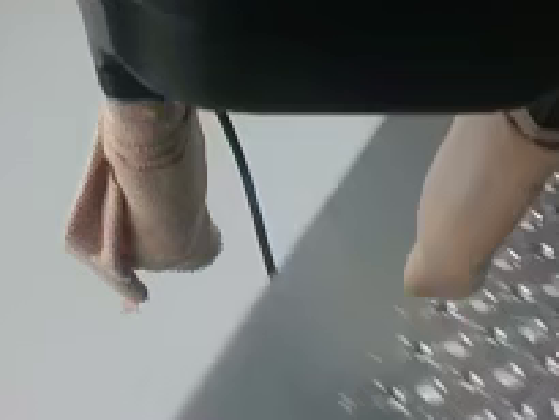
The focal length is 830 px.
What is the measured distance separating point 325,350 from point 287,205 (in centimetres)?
6.3

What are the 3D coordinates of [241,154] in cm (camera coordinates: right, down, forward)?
(-1.6, -2.4, 35.3)

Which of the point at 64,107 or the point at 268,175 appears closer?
the point at 268,175

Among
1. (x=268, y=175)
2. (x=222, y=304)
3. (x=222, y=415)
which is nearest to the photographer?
(x=222, y=415)

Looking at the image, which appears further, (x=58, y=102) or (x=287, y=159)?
(x=58, y=102)

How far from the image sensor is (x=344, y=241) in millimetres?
330

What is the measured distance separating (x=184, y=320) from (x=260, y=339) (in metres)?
0.032

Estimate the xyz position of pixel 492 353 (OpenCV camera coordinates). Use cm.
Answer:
(7.8, 5.2, 30.6)

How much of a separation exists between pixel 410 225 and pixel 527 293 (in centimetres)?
5.1

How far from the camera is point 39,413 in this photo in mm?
312

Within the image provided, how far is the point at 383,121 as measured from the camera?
0.354m

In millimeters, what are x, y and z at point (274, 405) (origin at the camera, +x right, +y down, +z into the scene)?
(-2, 71, 303)

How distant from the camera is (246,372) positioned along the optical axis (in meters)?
0.309

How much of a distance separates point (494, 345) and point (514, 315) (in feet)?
0.047

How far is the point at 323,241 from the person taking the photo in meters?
0.331

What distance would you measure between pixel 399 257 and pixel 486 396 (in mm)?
61

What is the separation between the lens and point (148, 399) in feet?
1.015

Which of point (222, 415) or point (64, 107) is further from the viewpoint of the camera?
point (64, 107)

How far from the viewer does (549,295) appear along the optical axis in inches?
12.36

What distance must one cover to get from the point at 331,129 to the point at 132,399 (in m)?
0.138

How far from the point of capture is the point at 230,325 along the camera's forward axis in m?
0.321

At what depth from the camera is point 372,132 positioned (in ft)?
1.157

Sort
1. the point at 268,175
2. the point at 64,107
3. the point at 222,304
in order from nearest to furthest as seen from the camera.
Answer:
1. the point at 222,304
2. the point at 268,175
3. the point at 64,107
